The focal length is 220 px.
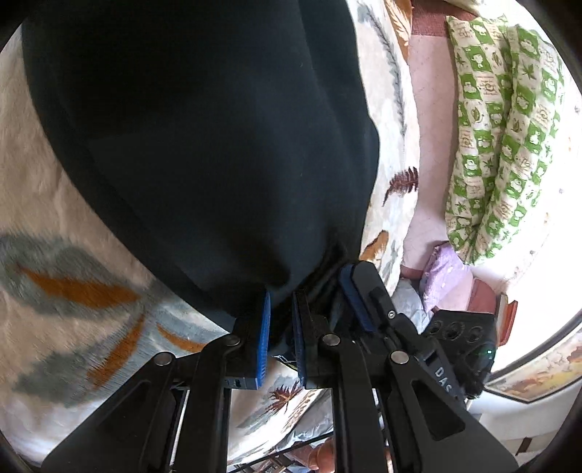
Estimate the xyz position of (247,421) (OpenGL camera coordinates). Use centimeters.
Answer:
(-3.8, -21.2, -19.3)

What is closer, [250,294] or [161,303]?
[161,303]

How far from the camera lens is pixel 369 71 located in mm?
148

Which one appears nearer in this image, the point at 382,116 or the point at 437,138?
the point at 382,116

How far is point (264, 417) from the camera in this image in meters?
0.23

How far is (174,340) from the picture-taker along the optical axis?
0.09 m

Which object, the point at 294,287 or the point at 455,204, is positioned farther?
the point at 455,204

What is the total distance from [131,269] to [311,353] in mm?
72

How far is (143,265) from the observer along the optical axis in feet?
0.24

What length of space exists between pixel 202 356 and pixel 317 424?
0.56 metres

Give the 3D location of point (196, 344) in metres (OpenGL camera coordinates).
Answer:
(-0.044, -0.056, -0.104)

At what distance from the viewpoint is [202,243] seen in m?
0.08

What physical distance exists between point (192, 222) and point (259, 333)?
49 mm

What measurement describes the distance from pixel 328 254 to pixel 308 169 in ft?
0.21

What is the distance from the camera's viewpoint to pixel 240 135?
7.3 centimetres

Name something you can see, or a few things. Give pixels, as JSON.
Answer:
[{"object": "cream blanket", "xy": [55, 204]}, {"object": "green-and-cream checked quilt", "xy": [502, 135]}]

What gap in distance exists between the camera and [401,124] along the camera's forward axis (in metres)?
0.26

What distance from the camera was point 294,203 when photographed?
0.11 m
